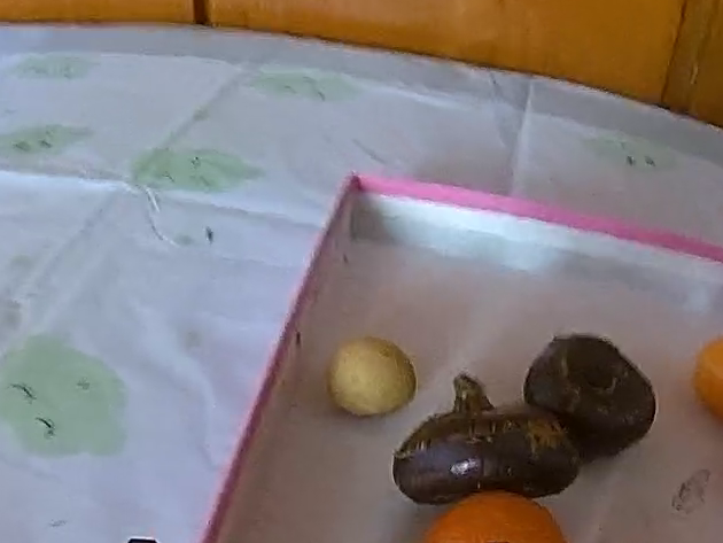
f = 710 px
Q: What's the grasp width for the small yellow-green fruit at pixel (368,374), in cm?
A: 2.8
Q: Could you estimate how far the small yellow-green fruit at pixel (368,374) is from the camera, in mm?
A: 221
